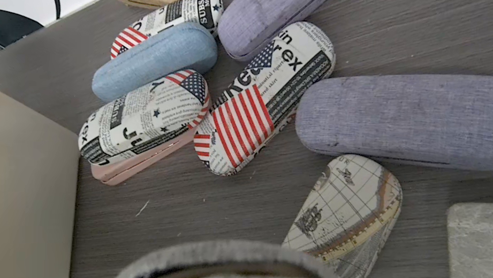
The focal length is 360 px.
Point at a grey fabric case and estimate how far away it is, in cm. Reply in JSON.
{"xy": [438, 121], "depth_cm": 24.5}
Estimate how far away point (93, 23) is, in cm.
57.7
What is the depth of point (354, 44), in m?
0.336
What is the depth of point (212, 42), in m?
0.384
